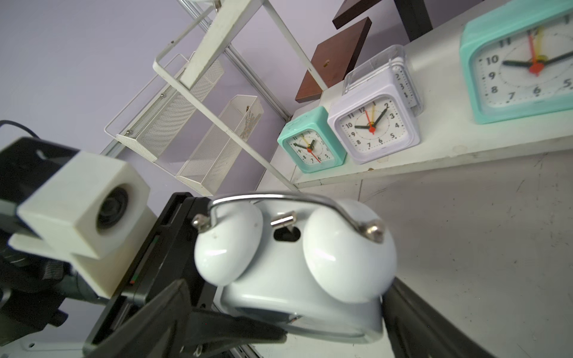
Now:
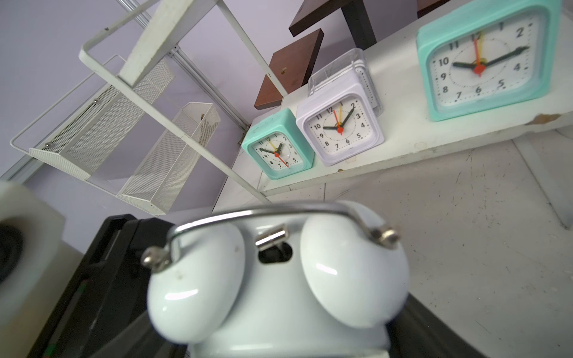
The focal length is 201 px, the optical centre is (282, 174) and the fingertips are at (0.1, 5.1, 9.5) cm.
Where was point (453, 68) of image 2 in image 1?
[504, 67]
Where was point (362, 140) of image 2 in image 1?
[396, 140]
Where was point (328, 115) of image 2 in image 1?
[360, 115]
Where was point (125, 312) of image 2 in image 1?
[180, 264]
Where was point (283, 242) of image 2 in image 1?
[294, 226]
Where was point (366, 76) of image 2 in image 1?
[405, 74]
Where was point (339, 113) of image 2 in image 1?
[371, 113]
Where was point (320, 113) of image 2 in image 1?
[352, 113]
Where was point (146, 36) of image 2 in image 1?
[203, 47]
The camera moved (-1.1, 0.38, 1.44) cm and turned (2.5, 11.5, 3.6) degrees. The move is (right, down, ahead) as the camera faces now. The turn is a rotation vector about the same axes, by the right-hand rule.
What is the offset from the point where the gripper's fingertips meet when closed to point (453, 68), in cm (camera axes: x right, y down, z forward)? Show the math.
Match in image 1: (504, 67)
Lens distortion: small
Without the rotation = (504, 67) rotated by (-2.5, -11.5, -3.6) degrees = (421, 84)
Shift in x = 421 - 453 = -32 px
Pixels from centre = 421 - 282 = 139 px
Depth = (focal length · move right - pixels from centre · move ahead) / shift = (201 · (-1.1) - 139 · 1.44) / (-32) = (-221.1 - 200.16) / (-32) = -421.26 / (-32) = 13.2 cm
Right of the camera ≈ 11.2 cm
Down from the camera ≈ -6.5 cm
From the fingertips = (right, down, depth) - fingertips = (11.2, -6.5, 13.2) - (0.1, 5.1, 9.5) = (11.1, -11.6, 3.7) cm
Between the fingers? no
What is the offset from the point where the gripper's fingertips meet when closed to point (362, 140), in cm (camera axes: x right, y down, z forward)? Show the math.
Match in image 1: (396, 140)
Lens distortion: small
Without the rotation = (396, 140) rotated by (-2.5, -11.5, -3.6) degrees = (345, 146)
Shift in x = 345 - 362 = -17 px
Pixels from centre = 345 - 282 = 63 px
Depth = (focal length · move right - pixels from centre · move ahead) / shift = (201 · (-1.1) - 63 · 1.44) / (-17) = (-221.1 - 90.72) / (-17) = -311.82 / (-17) = 18.3 cm
Right of the camera = (x - centre x) · depth / focal length = (362 - 282) · 18.3 / 201 = 7.3 cm
Down from the camera = (y - centre y) · depth / focal length = (140 - 174) · 18.3 / 201 = -3.1 cm
From the fingertips = (right, down, depth) - fingertips = (7.3, -3.1, 18.3) - (0.1, 5.1, 9.5) = (7.2, -8.2, 8.8) cm
Between the fingers? no
